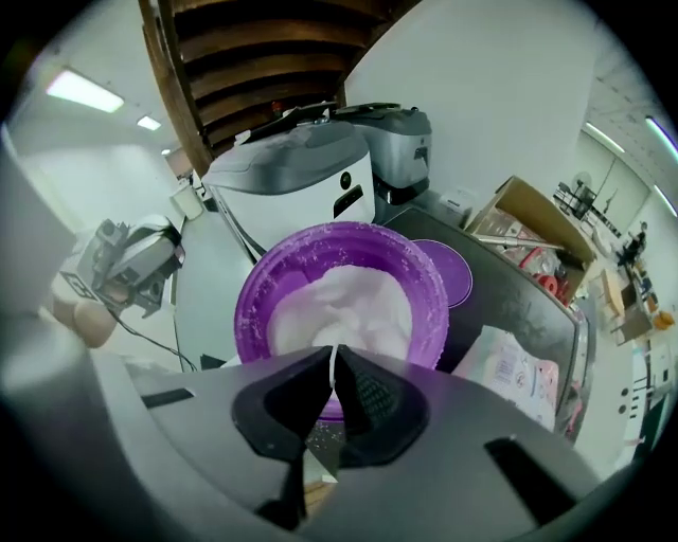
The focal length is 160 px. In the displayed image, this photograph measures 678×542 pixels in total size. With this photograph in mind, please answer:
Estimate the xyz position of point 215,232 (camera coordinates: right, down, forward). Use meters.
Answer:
(-1.855, -0.533, 2.001)

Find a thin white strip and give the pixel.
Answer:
(332, 364)

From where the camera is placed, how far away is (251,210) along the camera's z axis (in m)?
0.39

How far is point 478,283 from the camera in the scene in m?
0.27

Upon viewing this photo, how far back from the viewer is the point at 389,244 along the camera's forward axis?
0.16m

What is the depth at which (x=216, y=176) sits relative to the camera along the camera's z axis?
38.1 cm

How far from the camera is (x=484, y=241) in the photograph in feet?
1.44

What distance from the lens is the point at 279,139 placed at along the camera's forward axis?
0.33m

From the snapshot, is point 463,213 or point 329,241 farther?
point 463,213

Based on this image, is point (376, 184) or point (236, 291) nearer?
point (376, 184)

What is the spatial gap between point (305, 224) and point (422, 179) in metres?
0.92

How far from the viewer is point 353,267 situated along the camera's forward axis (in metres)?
0.20

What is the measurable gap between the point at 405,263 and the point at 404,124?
34.41 inches

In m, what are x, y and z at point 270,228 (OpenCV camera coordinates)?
(-0.196, -0.113, 0.424)

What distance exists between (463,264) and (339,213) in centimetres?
37.2

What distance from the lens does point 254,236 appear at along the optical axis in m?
0.49

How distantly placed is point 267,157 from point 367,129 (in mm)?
635
